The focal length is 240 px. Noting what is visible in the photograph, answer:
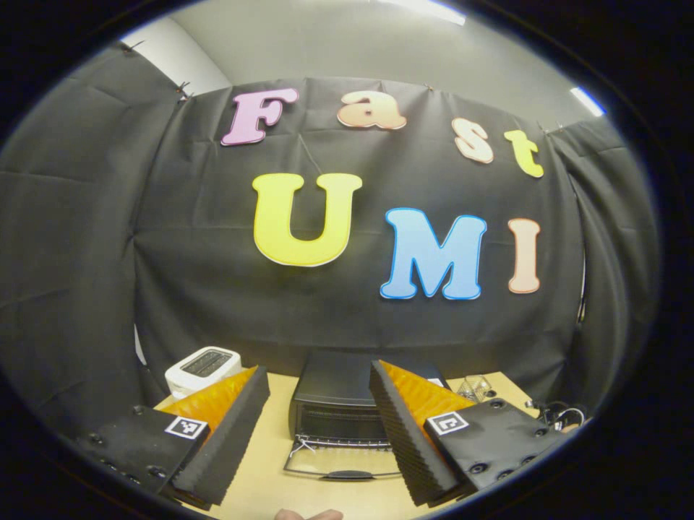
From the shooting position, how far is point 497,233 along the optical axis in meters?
0.701

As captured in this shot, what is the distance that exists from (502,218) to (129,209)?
137.7 centimetres

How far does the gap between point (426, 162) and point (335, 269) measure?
513mm

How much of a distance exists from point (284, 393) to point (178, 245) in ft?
2.235

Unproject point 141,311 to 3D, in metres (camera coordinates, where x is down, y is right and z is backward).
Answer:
(0.239, -0.815, -0.633)

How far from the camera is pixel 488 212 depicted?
2.303 ft

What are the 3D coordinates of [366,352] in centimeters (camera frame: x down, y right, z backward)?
(34.5, 7.2, -70.6)

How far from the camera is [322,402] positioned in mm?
356

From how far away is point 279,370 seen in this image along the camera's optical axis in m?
0.707

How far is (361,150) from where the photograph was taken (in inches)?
27.20

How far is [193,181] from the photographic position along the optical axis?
66.5 centimetres

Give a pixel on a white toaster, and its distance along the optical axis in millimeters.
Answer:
(202, 370), 433 millimeters

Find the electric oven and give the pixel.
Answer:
[332, 408]

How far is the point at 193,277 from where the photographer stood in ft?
2.190

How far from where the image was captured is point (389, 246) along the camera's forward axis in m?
0.705

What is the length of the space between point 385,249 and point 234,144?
0.693 meters
